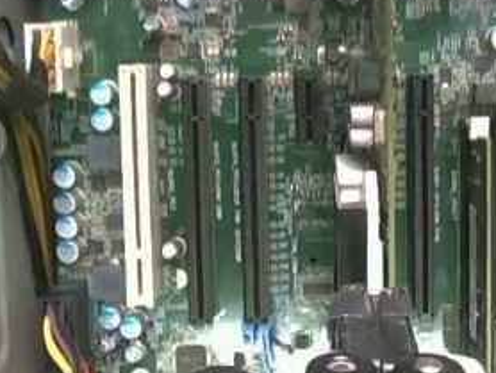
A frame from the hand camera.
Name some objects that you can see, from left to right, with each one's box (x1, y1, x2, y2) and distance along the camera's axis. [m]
- silver cylindrical capacitor: [52, 161, 84, 189], 0.252 m
- white expansion slot: [118, 64, 161, 309], 0.245 m
- silver cylindrical capacitor: [161, 237, 187, 261], 0.256 m
- black RAM slot: [184, 80, 218, 323], 0.258 m
- black RAM slot: [237, 79, 273, 321], 0.259 m
- black RAM slot: [294, 75, 323, 146], 0.256 m
- silver cylindrical capacitor: [350, 104, 375, 127], 0.203 m
- black RAM slot: [405, 75, 435, 316], 0.253 m

